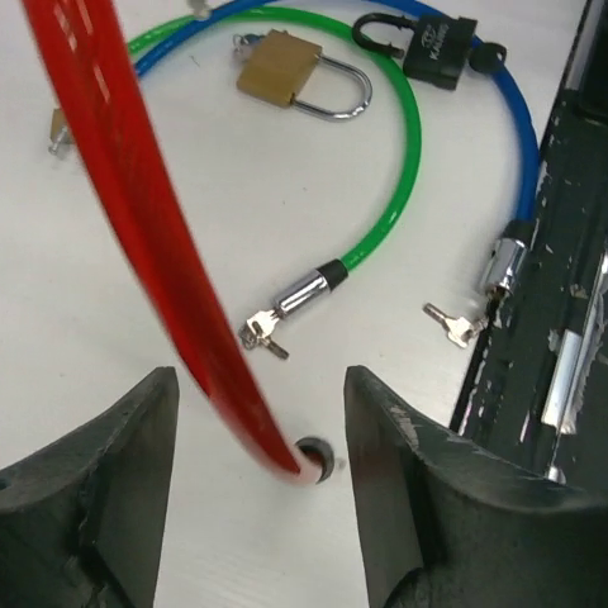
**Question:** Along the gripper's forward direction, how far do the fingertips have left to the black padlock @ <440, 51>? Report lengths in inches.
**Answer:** 14.4 inches or so.

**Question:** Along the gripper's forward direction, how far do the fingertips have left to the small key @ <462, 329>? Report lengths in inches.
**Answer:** 6.0 inches or so.

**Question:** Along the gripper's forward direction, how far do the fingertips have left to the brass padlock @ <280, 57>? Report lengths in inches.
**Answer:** 15.3 inches or so.

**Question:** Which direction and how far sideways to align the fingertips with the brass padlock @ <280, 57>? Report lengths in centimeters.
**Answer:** From here, 1.5 centimeters right.

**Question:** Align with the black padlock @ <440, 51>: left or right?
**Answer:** Right, I think.

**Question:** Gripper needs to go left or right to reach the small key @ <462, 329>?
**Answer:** Confirmed: right.

